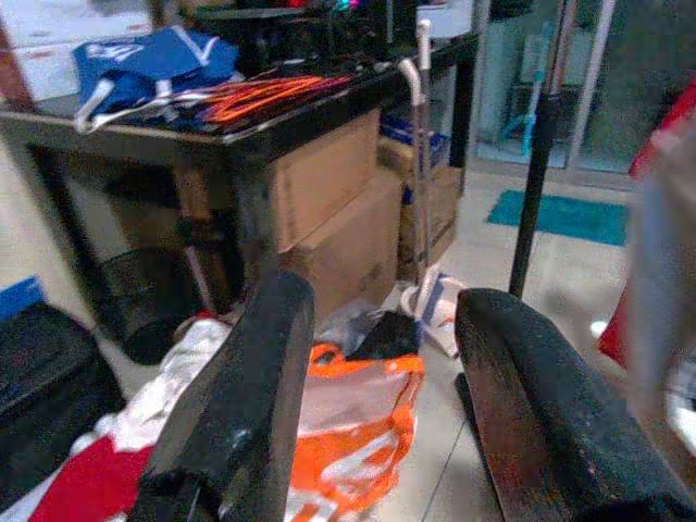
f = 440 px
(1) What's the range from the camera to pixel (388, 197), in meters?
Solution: 1.179
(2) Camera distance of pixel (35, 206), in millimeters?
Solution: 1109
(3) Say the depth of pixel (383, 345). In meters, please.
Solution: 1.047
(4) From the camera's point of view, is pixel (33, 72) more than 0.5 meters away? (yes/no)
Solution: yes
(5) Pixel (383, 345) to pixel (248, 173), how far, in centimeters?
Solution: 52.4
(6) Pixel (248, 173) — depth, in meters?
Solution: 0.742
